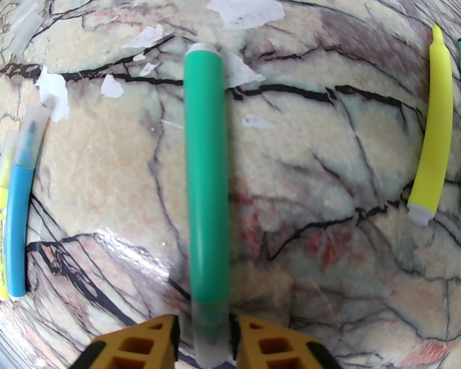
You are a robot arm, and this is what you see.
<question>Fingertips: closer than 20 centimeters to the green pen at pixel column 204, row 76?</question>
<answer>Yes.</answer>
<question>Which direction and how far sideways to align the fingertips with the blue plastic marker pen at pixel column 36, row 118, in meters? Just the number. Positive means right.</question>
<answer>-0.097</answer>
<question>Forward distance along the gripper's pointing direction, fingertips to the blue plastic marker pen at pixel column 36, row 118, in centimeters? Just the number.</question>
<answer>5.2</answer>
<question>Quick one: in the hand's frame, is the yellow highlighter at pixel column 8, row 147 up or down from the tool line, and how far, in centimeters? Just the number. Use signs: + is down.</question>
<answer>-5.7</answer>
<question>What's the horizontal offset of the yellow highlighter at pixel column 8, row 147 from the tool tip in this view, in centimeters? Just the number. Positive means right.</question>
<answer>-12.4</answer>
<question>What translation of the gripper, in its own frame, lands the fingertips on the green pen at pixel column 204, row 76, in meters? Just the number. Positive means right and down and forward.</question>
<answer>-0.004, -0.083, 0.036</answer>
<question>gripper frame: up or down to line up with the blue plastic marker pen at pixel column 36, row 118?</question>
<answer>up</answer>
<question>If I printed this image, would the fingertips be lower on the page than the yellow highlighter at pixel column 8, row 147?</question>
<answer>Yes.</answer>
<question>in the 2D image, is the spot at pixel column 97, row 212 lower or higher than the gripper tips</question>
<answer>Higher.</answer>
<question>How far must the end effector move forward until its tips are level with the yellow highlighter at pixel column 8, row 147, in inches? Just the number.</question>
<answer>1.9</answer>
